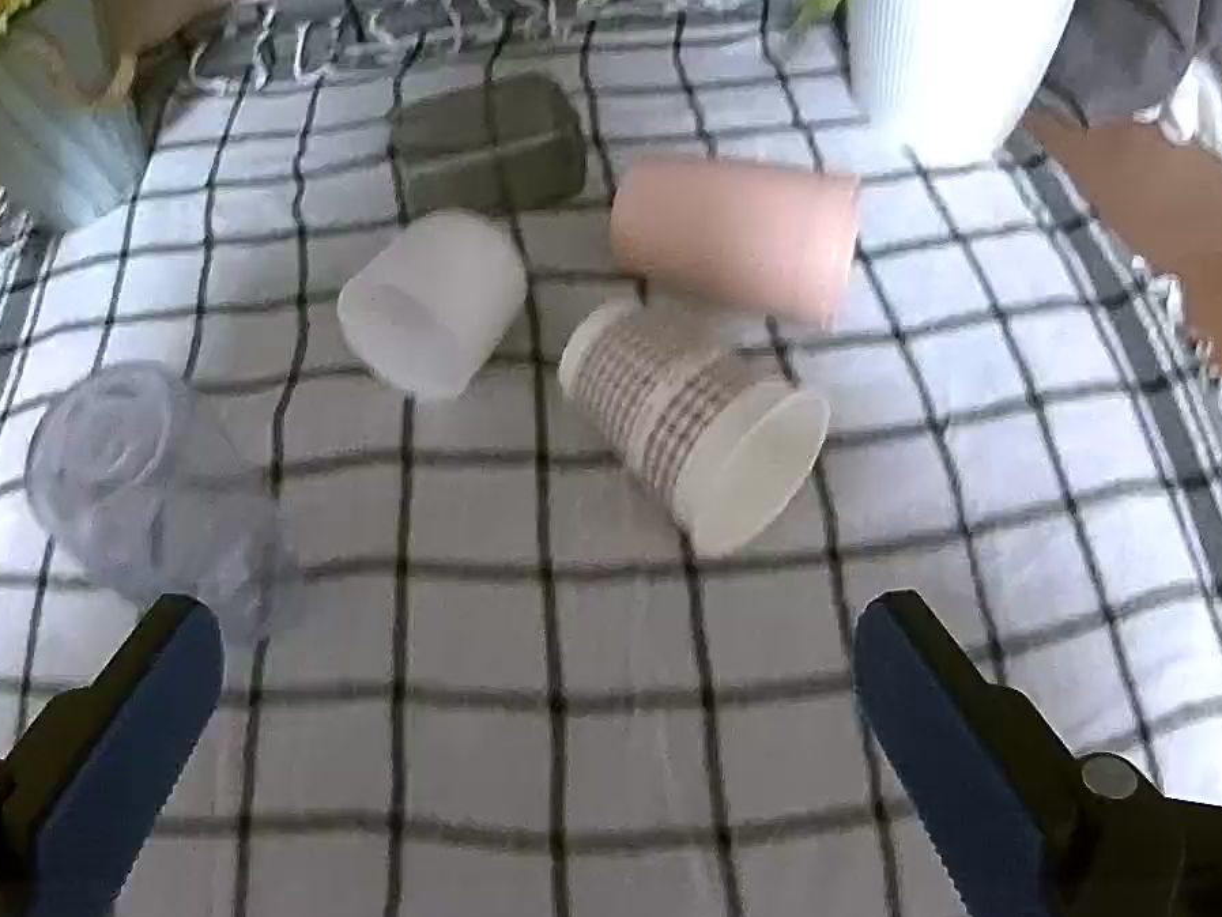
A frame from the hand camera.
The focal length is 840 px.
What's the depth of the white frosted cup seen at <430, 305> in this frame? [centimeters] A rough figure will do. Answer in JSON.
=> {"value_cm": 33}
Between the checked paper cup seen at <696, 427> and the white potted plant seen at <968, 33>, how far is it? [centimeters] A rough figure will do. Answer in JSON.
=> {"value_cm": 27}
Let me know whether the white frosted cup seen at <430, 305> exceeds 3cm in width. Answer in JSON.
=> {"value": true}
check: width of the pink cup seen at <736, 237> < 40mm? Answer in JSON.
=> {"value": false}
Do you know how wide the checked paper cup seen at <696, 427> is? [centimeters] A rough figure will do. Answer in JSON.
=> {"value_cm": 6}
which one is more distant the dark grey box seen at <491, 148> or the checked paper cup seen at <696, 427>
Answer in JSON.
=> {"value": "dark grey box"}
